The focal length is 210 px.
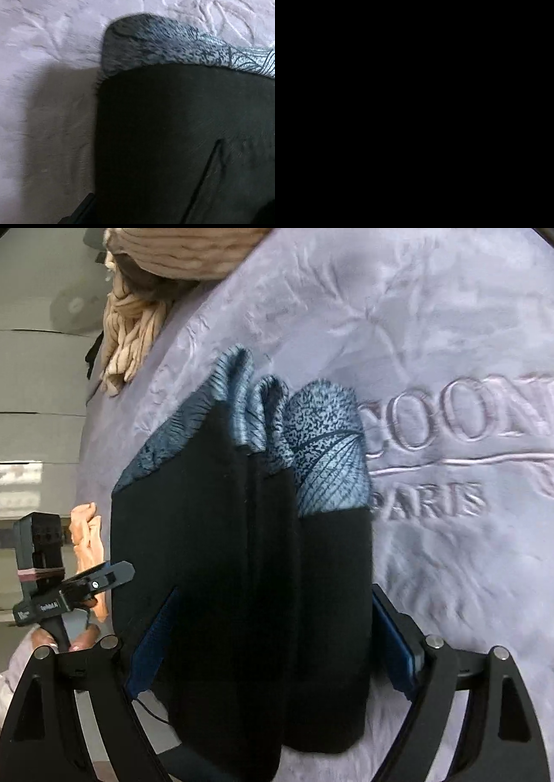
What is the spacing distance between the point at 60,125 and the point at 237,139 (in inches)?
4.07

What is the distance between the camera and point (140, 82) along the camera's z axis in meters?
0.107

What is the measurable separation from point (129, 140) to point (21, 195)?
8.2 cm

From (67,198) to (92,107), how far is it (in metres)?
0.057

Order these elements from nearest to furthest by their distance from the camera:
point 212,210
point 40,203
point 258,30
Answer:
point 212,210 → point 40,203 → point 258,30

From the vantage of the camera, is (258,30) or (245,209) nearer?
(245,209)

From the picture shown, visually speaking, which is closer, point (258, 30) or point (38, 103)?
point (38, 103)

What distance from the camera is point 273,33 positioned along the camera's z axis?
0.163 metres

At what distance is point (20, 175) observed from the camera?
0.112 m

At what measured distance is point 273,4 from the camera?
0.171m

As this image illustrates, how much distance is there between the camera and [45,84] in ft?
0.412

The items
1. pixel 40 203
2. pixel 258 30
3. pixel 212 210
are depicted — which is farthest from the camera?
pixel 258 30

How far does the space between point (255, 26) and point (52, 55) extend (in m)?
0.172

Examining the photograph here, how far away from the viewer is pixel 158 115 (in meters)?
0.100

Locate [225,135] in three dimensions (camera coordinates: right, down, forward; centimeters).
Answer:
(4.5, 1.2, 10.0)

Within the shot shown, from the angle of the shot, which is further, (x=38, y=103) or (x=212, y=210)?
(x=38, y=103)

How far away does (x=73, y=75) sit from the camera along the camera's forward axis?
0.426ft

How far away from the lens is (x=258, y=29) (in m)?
0.160

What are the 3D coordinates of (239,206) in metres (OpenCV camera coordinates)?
(0.052, 0.050, 0.091)

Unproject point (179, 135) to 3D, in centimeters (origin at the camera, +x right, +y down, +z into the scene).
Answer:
(2.0, 1.1, 9.7)

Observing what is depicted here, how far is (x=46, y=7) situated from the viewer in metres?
0.132

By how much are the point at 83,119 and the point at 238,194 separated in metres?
0.099

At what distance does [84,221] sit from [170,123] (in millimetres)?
65
